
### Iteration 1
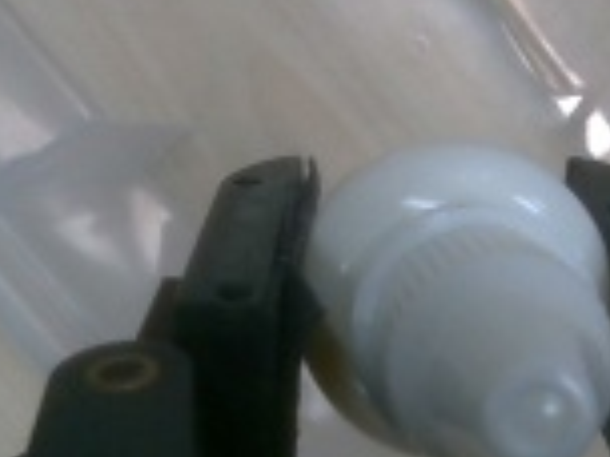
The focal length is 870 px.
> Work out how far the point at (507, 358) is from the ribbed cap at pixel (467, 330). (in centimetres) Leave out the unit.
0.4
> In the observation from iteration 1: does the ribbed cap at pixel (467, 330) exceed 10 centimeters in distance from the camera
no

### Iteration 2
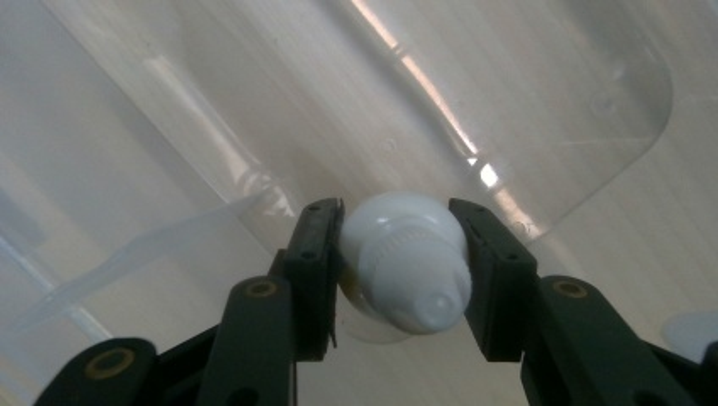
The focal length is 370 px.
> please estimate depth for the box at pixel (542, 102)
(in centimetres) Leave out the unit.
15.5
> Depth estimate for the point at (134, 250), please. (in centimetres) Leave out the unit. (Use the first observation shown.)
21.7
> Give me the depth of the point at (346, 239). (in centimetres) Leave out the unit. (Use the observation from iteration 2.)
8.8
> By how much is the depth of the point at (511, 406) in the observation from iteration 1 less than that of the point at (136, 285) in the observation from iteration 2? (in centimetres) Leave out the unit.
9.7
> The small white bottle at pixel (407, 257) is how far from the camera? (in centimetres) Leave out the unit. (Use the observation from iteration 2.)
7.2
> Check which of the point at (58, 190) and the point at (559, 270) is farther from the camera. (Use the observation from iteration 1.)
point at (58, 190)
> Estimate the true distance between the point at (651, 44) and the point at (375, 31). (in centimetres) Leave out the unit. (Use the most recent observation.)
11.5
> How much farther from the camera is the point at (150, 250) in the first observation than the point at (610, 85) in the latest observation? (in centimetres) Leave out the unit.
6.3
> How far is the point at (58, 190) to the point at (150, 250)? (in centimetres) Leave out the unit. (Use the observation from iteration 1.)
2.7
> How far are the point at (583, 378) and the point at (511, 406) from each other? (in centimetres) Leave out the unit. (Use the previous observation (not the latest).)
0.6
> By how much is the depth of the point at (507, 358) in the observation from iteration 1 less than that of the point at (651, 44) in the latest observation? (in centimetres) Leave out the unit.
8.3
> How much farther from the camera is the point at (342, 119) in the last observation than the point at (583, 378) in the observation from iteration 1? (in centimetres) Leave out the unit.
8.5
